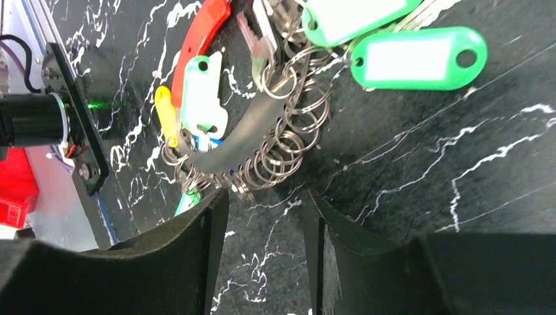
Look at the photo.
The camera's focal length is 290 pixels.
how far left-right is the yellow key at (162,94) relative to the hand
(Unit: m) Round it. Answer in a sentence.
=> The side-to-side move that centers the gripper on the yellow key at (162,94) is 0.08 metres left.
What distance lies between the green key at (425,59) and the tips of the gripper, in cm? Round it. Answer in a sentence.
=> The distance separating the green key at (425,59) from the fingertips is 9 centimetres.
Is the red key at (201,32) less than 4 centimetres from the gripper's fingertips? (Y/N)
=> N
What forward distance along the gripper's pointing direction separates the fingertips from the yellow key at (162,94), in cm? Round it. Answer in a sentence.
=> The forward distance from the fingertips along the gripper's axis to the yellow key at (162,94) is 10 centimetres.
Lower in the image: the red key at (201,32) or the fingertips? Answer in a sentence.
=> In the image, the fingertips appear lower than the red key at (201,32).
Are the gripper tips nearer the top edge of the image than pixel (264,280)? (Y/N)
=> Y.
